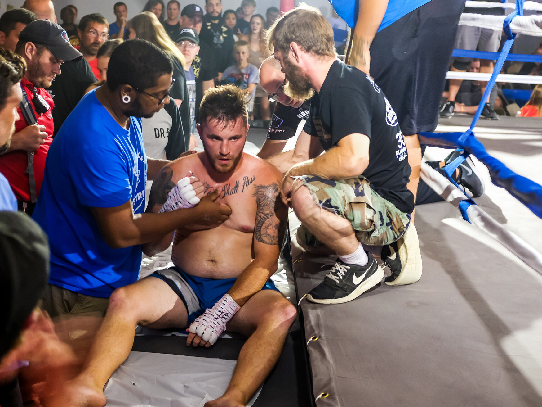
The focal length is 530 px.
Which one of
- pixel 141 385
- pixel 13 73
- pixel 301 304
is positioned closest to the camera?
pixel 13 73

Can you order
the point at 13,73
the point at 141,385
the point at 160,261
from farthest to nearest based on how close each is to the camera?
the point at 160,261 → the point at 141,385 → the point at 13,73

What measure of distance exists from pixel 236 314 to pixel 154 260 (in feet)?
3.43

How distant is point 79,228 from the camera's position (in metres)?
2.13

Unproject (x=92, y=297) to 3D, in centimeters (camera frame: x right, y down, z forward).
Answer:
(-76, 40, 221)

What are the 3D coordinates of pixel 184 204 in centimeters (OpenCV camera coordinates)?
(-38, 1, 229)

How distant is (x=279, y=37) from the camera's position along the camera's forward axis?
227cm

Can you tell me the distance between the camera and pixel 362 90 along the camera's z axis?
7.11 ft

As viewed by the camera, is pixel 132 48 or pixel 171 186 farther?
pixel 171 186

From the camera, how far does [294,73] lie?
7.53 feet

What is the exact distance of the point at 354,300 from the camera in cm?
227

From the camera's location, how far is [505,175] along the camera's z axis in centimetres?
208

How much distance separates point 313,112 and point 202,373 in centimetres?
124

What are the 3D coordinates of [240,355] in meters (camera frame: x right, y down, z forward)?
(-0.12, 0.58, 1.98)

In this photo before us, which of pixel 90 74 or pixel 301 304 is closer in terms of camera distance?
pixel 301 304

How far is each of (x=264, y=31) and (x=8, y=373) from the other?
7195 mm

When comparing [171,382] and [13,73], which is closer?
[13,73]

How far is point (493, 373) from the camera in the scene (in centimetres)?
174

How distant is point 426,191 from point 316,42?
1.69m

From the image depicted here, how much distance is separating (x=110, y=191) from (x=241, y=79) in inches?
204

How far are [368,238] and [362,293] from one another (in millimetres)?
238

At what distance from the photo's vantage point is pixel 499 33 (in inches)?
213

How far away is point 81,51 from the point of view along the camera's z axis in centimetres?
472
